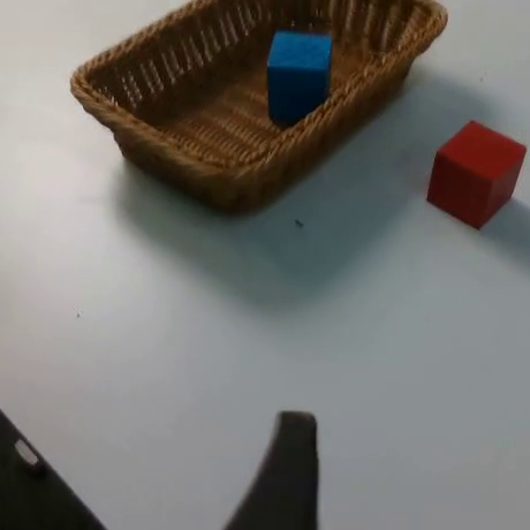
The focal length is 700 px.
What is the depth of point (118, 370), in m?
0.464
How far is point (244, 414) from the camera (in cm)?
44.2
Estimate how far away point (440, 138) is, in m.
0.616
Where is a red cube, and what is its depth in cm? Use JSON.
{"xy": [474, 171], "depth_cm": 51.2}
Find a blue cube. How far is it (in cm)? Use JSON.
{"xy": [297, 75], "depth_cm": 57.7}
